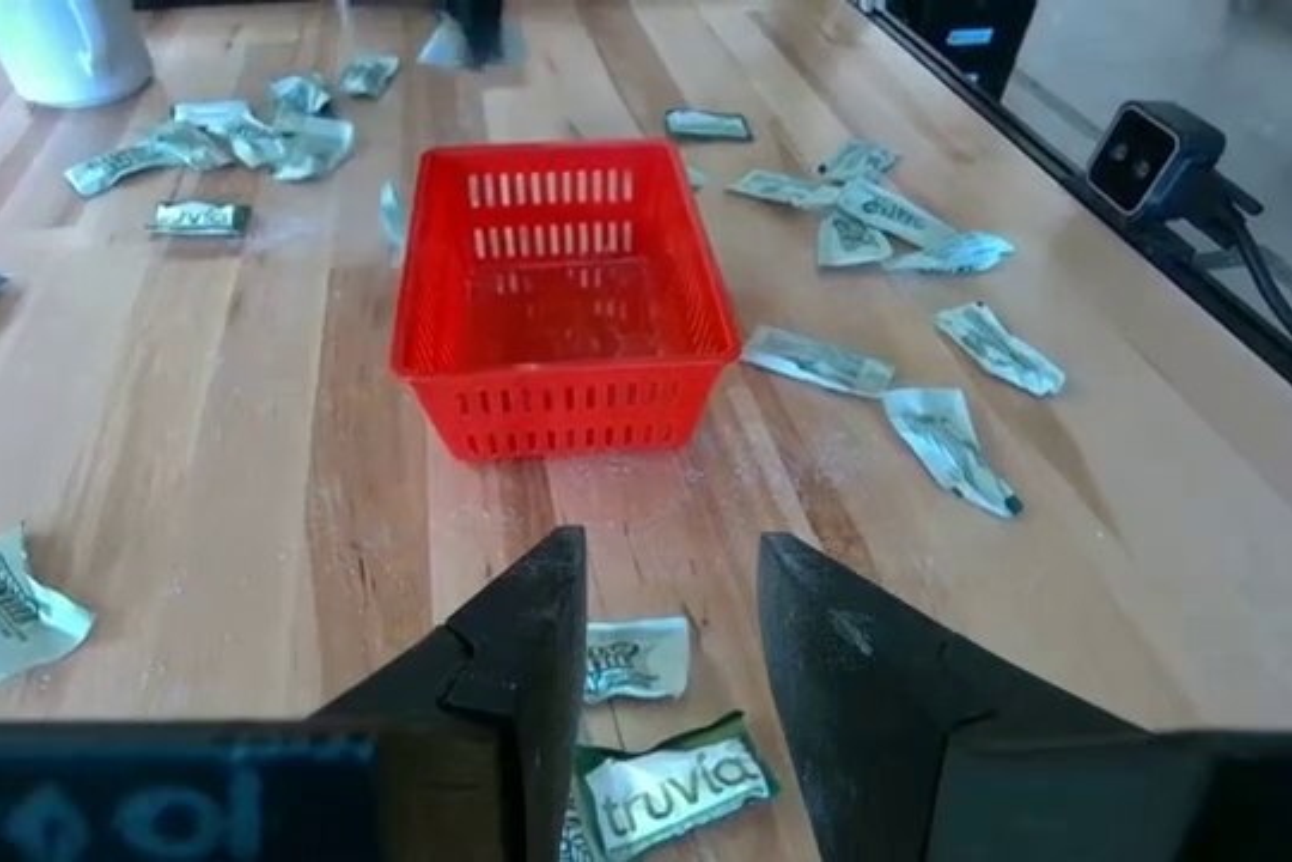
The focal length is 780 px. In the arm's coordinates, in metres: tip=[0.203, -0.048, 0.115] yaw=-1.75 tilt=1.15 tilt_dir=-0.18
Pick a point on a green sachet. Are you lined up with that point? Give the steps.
Green sachet: pixel (651, 793)
Spot straight below the gripper: below the picture
Error right in the picture ≈ -0.001 m
Error up in the picture ≈ 0.016 m
Picture right, in the arm's axes = (cos(yaw), sin(yaw)) = (cos(-1.75), sin(-1.75)) = (-0.178, -0.984)
Picture up, in the arm's axes = (-sin(yaw), cos(yaw)) = (0.984, -0.178)
Move = error right · picture right + error up · picture up = -0.001 · (-0.178, -0.984) + 0.016 · (0.984, -0.178) = (0.016, -0.002) m
Target = tip + move = (0.203, -0.048) + (0.016, -0.002) = (0.219, -0.050) m
Length of the move = √(0.016² + (-0.002)²) = 0.016 m
Lined up (within 0.02 m)? 0.016 < 0.02, so yes
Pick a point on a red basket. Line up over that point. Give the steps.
Red basket: pixel (573, 276)
Spot straight below the gripper: below the picture
Error right in the picture ≈ -0.031 m
Error up in the picture ≈ 0.255 m
Picture right, in the arm's axes = (cos(yaw), sin(yaw)) = (cos(-1.75), sin(-1.75)) = (-0.178, -0.984)
Picture up, in the arm's axes = (-sin(yaw), cos(yaw)) = (0.984, -0.178)
Move = error right · picture right + error up · picture up = -0.031 · (-0.178, -0.984) + 0.255 · (0.984, -0.178) = (0.256, -0.015) m
Target = tip + move = (0.203, -0.048) + (0.256, -0.015) = (0.459, -0.063) m
Length of the move = √(0.256² + (-0.015)²) = 0.256 m
Lined up to begin with (within 0.02 m)? 0.256 ≥ 0.02, so no
